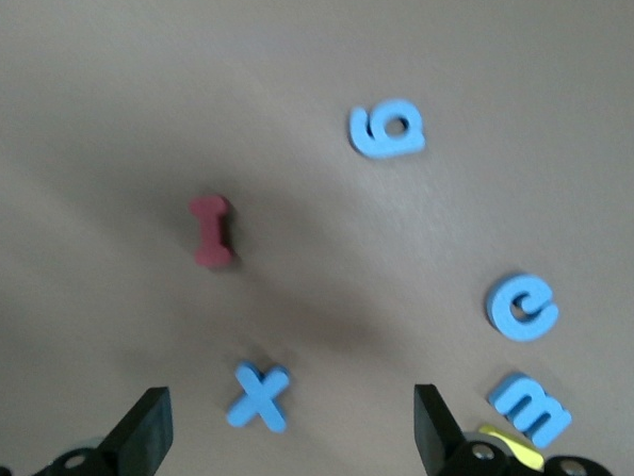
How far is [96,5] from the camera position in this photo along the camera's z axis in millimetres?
187

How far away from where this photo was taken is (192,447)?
0.690 feet

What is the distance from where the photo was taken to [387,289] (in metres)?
0.203

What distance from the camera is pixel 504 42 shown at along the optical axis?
0.192 m

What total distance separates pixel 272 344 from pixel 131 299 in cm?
7.2

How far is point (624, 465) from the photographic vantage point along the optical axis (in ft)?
0.705

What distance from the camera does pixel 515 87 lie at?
19.4cm

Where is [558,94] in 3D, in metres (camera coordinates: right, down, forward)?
(0.115, -0.069, 0.195)

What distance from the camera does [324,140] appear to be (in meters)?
0.195

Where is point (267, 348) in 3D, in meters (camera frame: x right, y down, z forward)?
(-0.024, 0.055, 0.205)

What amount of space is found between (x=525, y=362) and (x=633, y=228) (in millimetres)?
86

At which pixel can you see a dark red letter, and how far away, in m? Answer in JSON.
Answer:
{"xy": [211, 230], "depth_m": 0.191}

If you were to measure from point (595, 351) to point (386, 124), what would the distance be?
158mm

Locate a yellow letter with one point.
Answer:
(509, 440)

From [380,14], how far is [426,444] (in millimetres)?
180

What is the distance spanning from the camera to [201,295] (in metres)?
0.202
